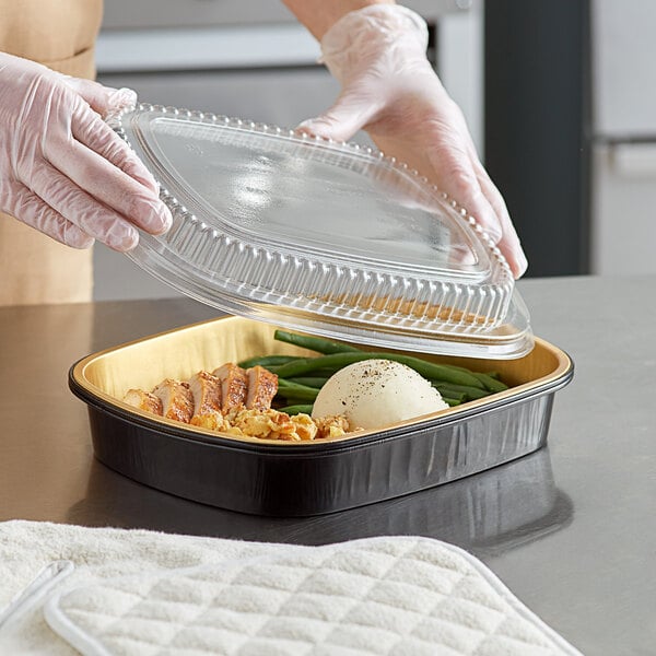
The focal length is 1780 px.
Say how far the transparent plastic lid at (320, 236) is from the scoop of mashed potato at (376, 395). (Unit: inches) Return JSON.
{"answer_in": 3.3}
How far does the camera sit from the transparent plastic lid at (320, 236) in inches? Return JSON.
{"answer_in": 34.1}
What's the distance from my viewpoint to the scoop of mashed potato at (376, 395) in inches? Return JSON.
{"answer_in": 34.8}
What distance is the clear plastic glove at (408, 112) from the camera at in inches? Return JSON.
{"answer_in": 44.3}
Order the green bean at (375, 355) and the spot at pixel (112, 331) by distance to the camera: which is closest? Return JSON.
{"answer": "green bean at (375, 355)"}
How far away from the viewer does the sliced chicken breast at (260, 388) sit in inches? Return JSON.
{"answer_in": 36.3}
From the camera, how far is the black foil container at (305, 461) in inches? Return JSON.
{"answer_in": 31.8}
please estimate depth for the spot at pixel (136, 110)
(Unit: inches) Return JSON.
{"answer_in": 36.8}
